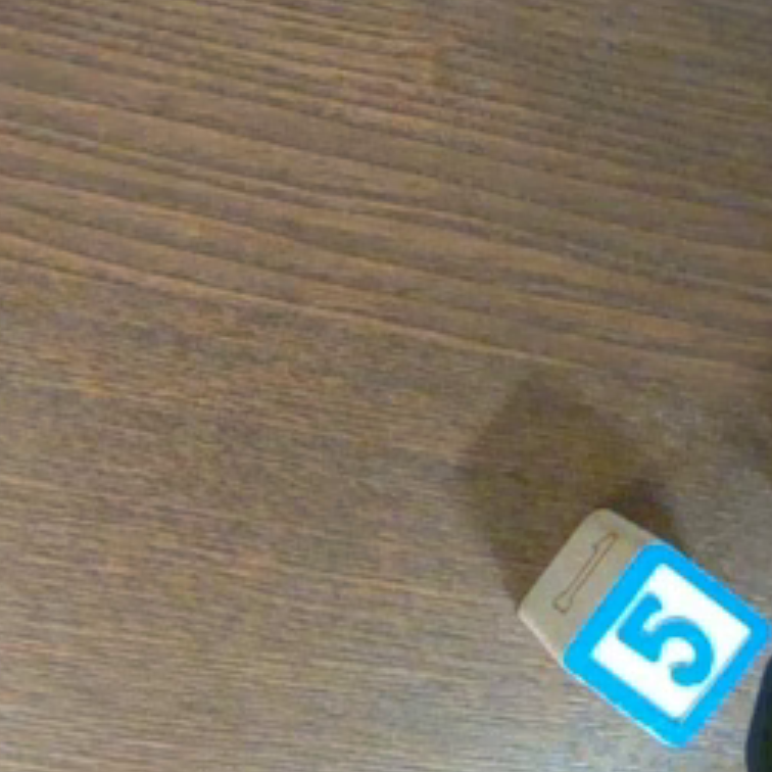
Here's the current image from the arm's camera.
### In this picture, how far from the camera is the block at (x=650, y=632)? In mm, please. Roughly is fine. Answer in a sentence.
The depth is 185 mm.

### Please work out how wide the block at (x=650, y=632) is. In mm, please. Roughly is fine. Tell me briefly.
40 mm wide.

